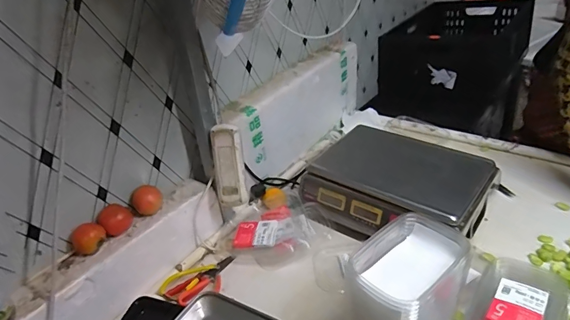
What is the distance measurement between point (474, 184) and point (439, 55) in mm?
659

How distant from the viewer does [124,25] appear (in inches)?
24.73

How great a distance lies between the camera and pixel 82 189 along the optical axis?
0.64 metres

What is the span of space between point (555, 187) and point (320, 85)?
58.5 cm

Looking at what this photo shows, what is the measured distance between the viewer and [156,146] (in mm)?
739

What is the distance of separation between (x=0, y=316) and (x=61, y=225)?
0.16 meters

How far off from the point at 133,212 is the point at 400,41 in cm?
104.6

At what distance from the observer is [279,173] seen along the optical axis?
0.96 m

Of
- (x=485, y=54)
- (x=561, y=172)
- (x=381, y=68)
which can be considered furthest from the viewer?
(x=381, y=68)

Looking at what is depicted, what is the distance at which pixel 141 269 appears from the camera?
687 mm

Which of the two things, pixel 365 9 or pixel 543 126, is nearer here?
pixel 543 126

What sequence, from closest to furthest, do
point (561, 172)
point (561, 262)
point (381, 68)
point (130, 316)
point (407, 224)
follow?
point (407, 224)
point (130, 316)
point (561, 262)
point (561, 172)
point (381, 68)

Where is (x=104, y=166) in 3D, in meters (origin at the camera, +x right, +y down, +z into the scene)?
(-0.299, 0.012, 0.663)

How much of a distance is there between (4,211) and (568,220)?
0.98m

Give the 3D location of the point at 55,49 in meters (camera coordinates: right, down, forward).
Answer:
(-0.318, -0.153, 0.557)

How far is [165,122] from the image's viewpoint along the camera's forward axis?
74.0 cm

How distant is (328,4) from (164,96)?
1.886ft

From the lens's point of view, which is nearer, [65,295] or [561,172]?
[65,295]

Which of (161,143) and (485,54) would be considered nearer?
(161,143)

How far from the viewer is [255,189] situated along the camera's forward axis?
0.89m

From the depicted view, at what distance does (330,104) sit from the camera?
1.11m

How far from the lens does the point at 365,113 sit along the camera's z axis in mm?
1176

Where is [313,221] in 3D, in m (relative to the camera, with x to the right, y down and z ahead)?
(0.057, 0.122, 0.800)
